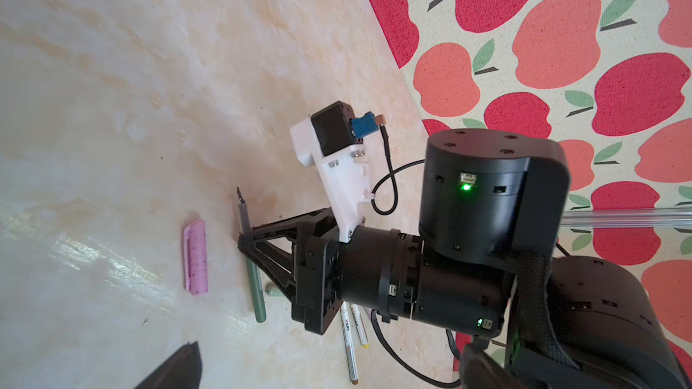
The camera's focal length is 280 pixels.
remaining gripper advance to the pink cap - 4.9 in
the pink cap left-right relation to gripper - Left
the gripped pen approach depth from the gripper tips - 6.0 in
